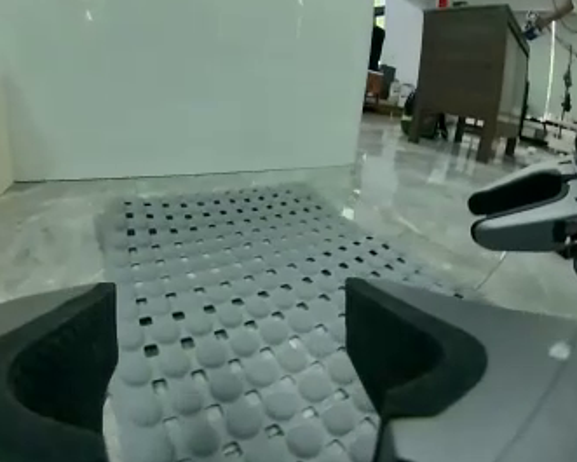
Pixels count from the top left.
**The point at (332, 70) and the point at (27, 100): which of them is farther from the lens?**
the point at (332, 70)

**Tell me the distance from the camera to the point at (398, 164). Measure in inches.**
35.2 in

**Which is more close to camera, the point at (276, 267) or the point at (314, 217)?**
the point at (276, 267)

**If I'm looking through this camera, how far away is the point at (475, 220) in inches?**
20.8 in

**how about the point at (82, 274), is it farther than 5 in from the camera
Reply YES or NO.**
YES

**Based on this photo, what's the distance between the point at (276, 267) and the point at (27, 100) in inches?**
20.1 in

